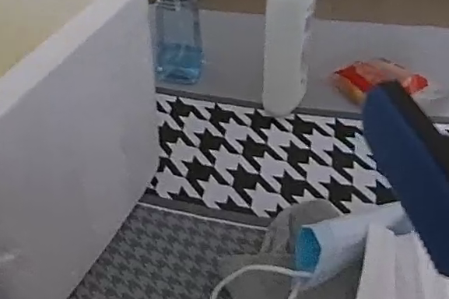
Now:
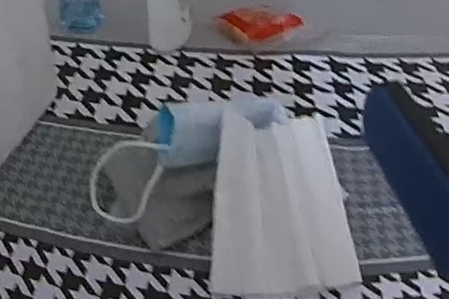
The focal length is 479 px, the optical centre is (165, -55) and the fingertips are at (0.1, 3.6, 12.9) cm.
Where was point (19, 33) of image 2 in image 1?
[126, 116]
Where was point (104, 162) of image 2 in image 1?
[228, 280]
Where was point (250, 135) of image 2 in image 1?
[390, 245]
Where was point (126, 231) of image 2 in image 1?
out of view
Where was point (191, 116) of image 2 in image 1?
[337, 239]
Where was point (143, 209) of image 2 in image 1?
out of view
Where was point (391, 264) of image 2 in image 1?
out of view
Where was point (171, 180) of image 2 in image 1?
out of view
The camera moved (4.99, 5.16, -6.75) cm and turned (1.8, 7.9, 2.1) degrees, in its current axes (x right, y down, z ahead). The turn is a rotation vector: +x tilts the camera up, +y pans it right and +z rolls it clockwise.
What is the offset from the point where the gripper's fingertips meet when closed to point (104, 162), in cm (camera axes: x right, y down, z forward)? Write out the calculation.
In image 1: (228, 280)
Lens distortion: too large to triangulate
Depth by eye ≈ 29.0 cm
Right of the camera ≈ -4.0 cm
Down from the camera ≈ 14.2 cm
Offset = (right, down, depth) - fingertips = (-4.0, 14.2, 29.0) - (0.1, 3.6, 12.9) = (-4.1, 10.6, 16.1) cm
Would closing now pinch that exact spot? no
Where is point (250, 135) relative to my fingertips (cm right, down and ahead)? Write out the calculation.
In image 1: (390, 245)
Lens distortion: too large to triangulate
Depth by eye ≈ 28.3 cm
Right of the camera ≈ 5.4 cm
Down from the camera ≈ 12.0 cm
Offset = (right, down, depth) - fingertips = (5.4, 12.0, 28.3) - (0.1, 3.6, 12.9) = (5.3, 8.4, 15.4) cm
Would closing now pinch that exact spot? no
